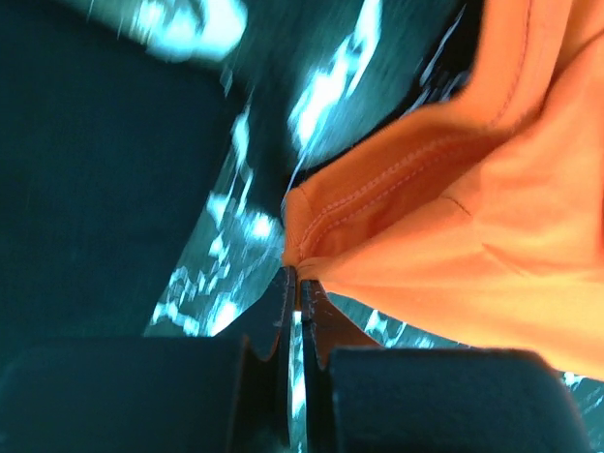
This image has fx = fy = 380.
So how far away from us is the surface at (161, 86) in this picture? No need to be exact. Tell me briefly.
Estimated at 0.13 m.
Are the camera and the surface at (125, 105) less than 0.054 m apart?
No.
What's the distance from my viewpoint to the surface at (492, 95)? No need to be exact. Tell me briefly.
Around 0.13 m.
